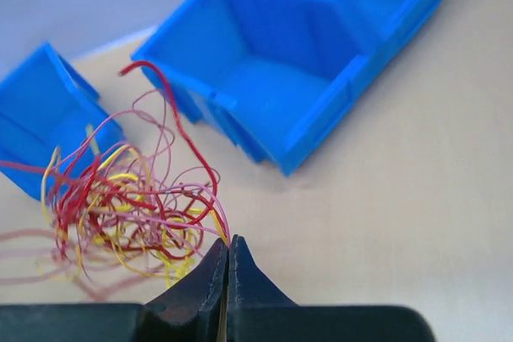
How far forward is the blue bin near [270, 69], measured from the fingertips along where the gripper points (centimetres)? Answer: About 35.3 centimetres
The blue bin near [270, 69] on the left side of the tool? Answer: No
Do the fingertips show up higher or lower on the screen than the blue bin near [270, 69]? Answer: Lower
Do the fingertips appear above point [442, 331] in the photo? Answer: Yes
